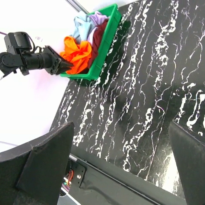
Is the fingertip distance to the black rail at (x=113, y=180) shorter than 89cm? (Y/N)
Y.
